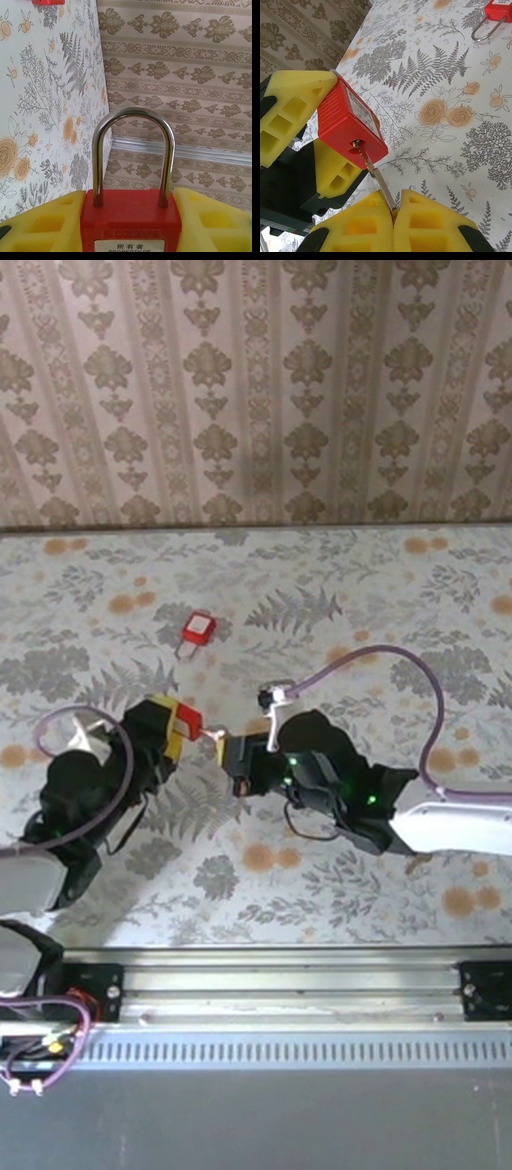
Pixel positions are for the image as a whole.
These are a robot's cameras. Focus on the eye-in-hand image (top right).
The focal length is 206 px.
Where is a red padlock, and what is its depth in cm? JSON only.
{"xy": [348, 125], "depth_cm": 10.1}
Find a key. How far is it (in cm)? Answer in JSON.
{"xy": [384, 187], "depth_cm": 8.6}
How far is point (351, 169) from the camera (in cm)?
14.4
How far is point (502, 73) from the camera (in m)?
0.238
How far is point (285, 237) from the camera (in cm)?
35.8
